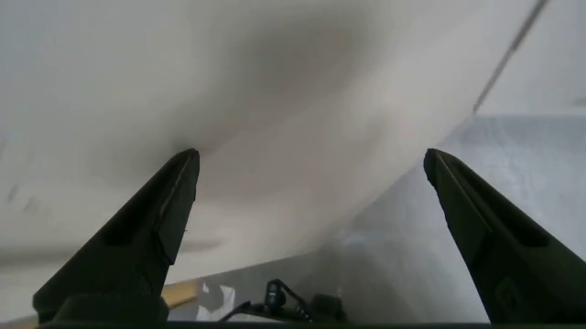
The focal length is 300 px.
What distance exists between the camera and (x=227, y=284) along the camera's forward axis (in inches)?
29.36

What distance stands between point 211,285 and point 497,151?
72.3cm

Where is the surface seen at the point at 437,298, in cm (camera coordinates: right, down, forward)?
(28.7, 26.6, 58.5)

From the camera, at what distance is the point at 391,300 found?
61.2cm

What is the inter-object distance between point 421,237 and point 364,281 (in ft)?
0.50

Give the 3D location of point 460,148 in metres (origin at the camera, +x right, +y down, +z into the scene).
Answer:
(0.350, -0.031, 0.618)

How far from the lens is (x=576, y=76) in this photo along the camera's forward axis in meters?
0.37

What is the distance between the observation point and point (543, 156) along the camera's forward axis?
22.52 inches

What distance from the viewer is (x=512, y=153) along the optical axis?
0.59 metres

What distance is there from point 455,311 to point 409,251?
0.435ft

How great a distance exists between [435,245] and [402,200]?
0.357 ft

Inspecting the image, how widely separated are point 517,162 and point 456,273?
0.824ft

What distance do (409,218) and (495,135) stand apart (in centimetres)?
24.0

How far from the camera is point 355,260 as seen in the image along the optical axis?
65.2cm

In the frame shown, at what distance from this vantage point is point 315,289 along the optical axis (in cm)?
67.0

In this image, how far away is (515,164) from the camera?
1.921 ft

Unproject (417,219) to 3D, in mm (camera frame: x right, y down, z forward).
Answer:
(263, 118, 625)

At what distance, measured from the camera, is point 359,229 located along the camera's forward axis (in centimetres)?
66.1
